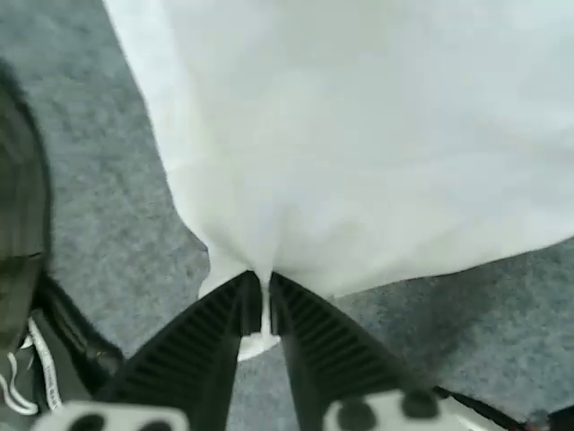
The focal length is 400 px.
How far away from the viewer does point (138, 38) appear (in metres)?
0.192

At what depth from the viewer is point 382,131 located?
0.189m

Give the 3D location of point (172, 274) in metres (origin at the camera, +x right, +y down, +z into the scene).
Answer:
(-0.067, 0.034, 0.241)

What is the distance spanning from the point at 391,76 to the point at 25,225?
209 mm

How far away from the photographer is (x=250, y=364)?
25.5cm

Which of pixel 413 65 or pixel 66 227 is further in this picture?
pixel 66 227

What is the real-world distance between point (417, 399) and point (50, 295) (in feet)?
0.768

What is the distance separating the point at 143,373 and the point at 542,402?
0.270 metres

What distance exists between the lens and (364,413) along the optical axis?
0.238 ft

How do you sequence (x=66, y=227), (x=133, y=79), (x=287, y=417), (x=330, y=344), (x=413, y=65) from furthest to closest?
(x=287, y=417) → (x=66, y=227) → (x=133, y=79) → (x=413, y=65) → (x=330, y=344)

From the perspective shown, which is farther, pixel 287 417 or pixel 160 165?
pixel 287 417

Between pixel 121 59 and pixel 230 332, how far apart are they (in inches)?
6.46

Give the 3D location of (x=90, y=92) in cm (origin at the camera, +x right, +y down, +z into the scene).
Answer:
(-10.2, -6.5, 21.1)

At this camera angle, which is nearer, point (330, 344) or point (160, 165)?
point (330, 344)

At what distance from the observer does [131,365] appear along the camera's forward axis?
0.290ft

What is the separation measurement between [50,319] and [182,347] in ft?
0.611

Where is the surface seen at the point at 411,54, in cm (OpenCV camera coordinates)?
(5.6, -7.3, 18.3)

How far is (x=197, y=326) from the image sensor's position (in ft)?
0.338

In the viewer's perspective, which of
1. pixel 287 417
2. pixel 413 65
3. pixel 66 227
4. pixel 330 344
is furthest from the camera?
pixel 287 417

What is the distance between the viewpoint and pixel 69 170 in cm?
22.5

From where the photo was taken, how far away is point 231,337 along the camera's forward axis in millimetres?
106

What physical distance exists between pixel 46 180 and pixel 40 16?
0.083 meters

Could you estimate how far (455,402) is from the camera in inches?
9.86
